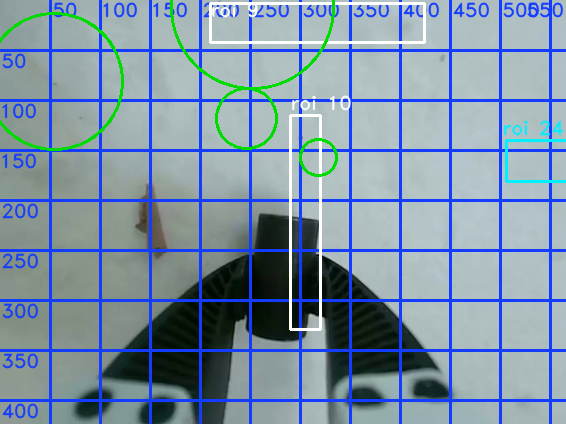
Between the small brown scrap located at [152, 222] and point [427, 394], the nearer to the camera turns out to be point [427, 394].
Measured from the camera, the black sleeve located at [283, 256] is eleven centimetres away.
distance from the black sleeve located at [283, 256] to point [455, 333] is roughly seven centimetres
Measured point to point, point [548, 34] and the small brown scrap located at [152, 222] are fourteen centimetres apart.
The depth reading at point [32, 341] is twelve centimetres.
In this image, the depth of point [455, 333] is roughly fourteen centimetres.
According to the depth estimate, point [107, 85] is twelve centimetres from the camera.
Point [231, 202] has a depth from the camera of twelve centimetres.
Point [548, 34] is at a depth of thirteen centimetres.
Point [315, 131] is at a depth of twelve centimetres.
